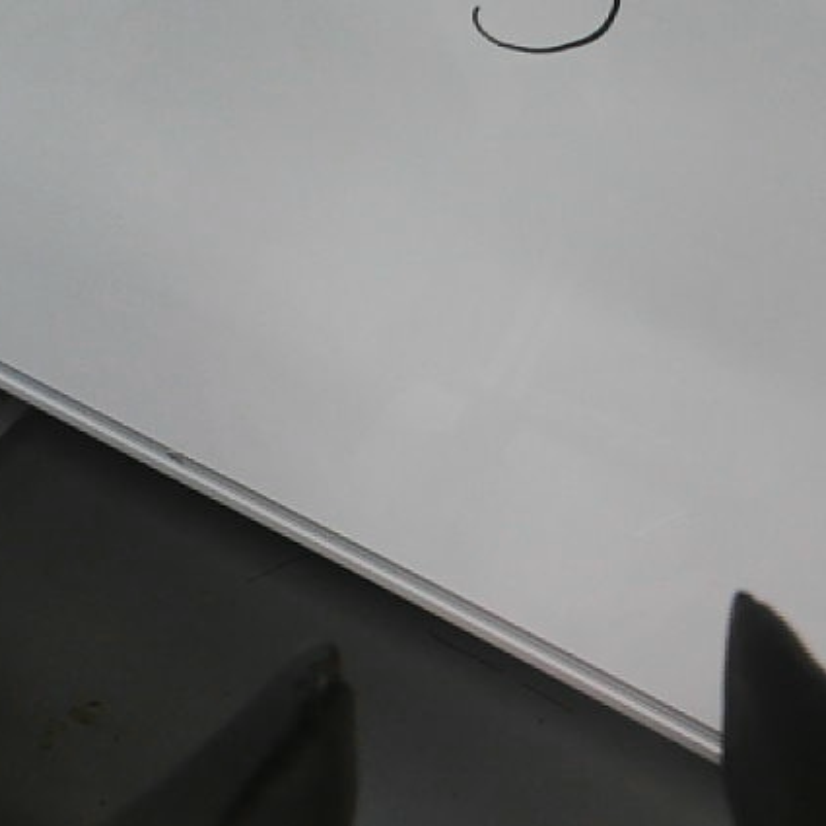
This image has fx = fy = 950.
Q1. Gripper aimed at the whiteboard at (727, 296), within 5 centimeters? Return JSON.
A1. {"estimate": false}

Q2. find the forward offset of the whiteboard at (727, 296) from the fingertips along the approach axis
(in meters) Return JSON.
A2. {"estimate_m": 0.293}

